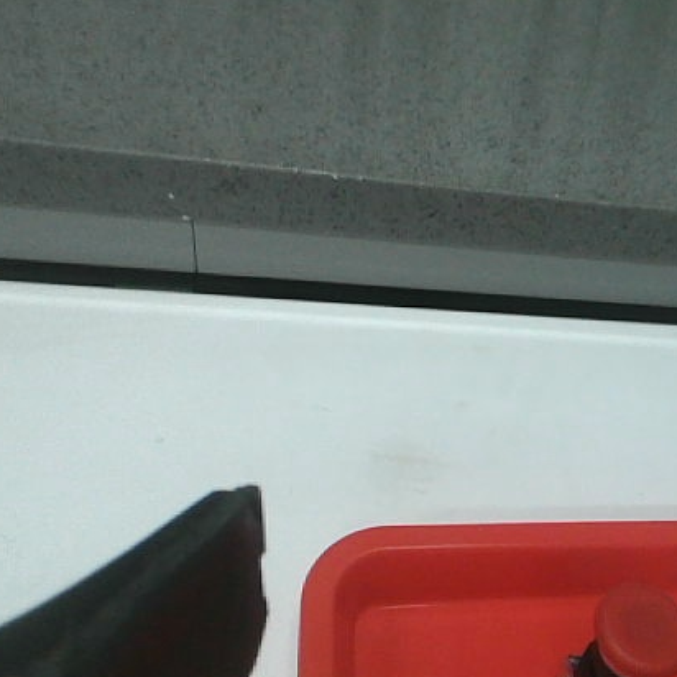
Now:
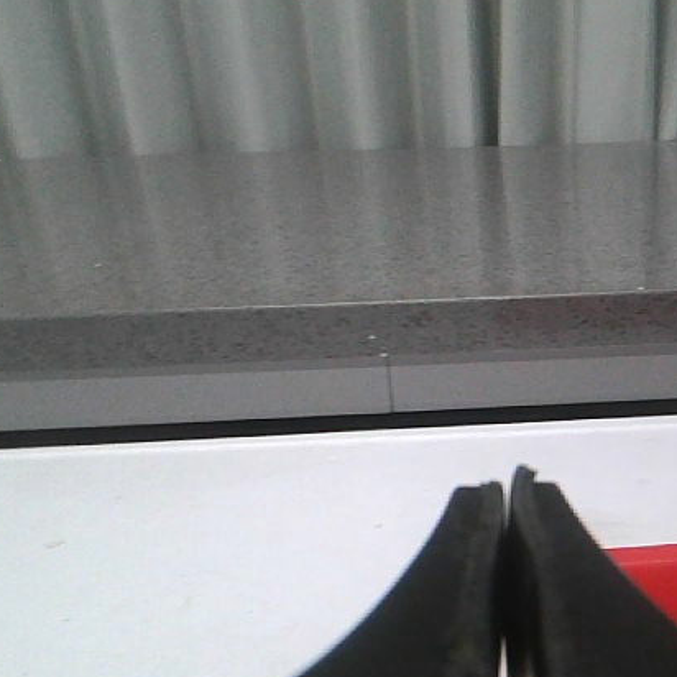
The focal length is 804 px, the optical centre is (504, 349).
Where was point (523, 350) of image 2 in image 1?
[357, 234]
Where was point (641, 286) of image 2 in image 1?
[503, 182]
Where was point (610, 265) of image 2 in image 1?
[473, 138]
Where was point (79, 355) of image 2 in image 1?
out of view
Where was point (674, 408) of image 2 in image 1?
[516, 305]
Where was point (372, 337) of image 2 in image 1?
[171, 196]
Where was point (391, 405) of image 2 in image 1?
[198, 265]
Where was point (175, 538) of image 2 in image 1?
out of view
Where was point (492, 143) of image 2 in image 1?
out of view
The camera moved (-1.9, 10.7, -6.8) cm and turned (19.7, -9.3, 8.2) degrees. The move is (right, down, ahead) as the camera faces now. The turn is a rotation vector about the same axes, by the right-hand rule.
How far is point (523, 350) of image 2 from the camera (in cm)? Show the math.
In image 1: (357, 234)
Lens distortion: small
With the camera's turn undone = (357, 234) rotated by (-19.7, 9.3, -8.2) degrees = (494, 526)
Parallax in y = 526 − 350 = 176 px
Pixels from centre = 526 − 349 = 177 px
Depth = (focal length × move down − pixels from centre × move ahead) / parallax = (804 × 10.7 − 177 × (-6.8)) / 176 = (8602.8 − (-1203.6)) / 176 = 9806.4 / 176 = 55.7 cm
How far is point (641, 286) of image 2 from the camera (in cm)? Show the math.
In image 1: (503, 182)
Lens distortion: small
With the camera's turn undone = (503, 182) rotated by (-19.7, 9.3, -8.2) degrees = (631, 453)
Parallax in y = 453 − 286 = 167 px
Pixels from centre = 453 − 349 = 104 px
Depth = (focal length × move down − pixels from centre × move ahead) / parallax = (804 × 10.7 − 104 × (-6.8)) / 167 = (8602.8 − (-707.2)) / 167 = 9310 / 167 = 55.7 cm
